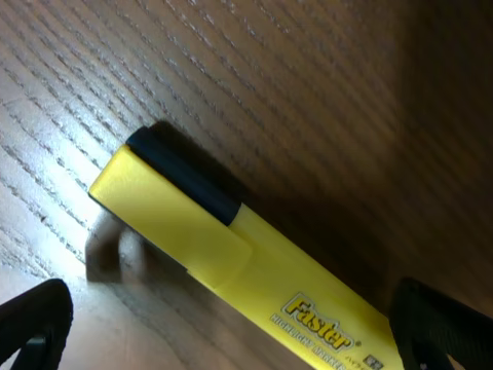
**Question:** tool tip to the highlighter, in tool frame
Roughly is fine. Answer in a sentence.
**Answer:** I can touch the highlighter with my fingertips by moving 0.00m right, 0.02m up and 0.00m back.

